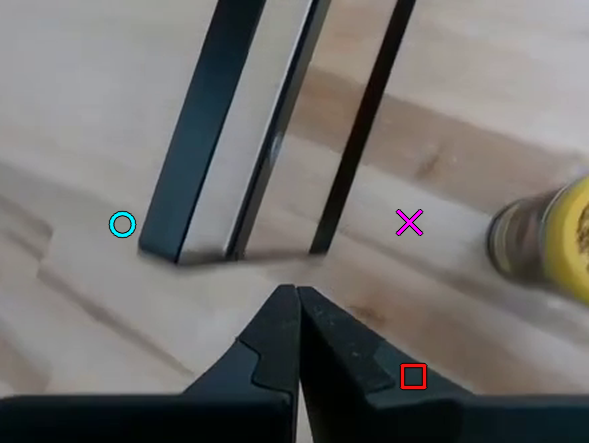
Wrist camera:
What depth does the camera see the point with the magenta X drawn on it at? It's about 25.6 cm away.
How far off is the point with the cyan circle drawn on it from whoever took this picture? 30.0 cm or so.
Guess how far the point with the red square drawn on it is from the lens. 6.3 cm from the camera.
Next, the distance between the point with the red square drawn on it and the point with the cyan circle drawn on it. Straight line: 27.6 cm.
